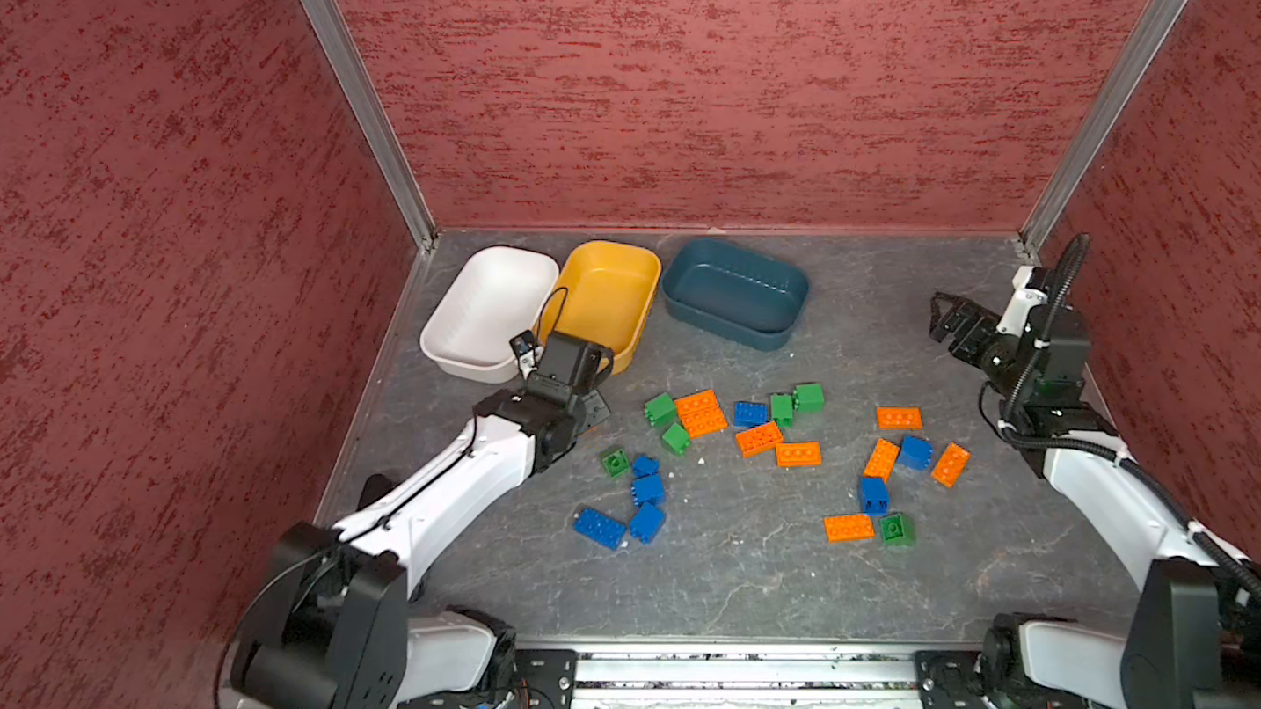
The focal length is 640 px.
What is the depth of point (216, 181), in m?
0.739
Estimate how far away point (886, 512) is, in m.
0.892
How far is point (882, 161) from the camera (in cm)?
113.4
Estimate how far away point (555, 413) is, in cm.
63.2
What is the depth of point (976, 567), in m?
0.850
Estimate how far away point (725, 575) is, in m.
0.842
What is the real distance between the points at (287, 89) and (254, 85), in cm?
6.5
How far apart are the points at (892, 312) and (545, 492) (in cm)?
65.1
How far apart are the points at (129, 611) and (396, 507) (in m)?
0.402
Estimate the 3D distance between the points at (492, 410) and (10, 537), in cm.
38.6
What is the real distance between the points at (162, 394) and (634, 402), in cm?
56.6
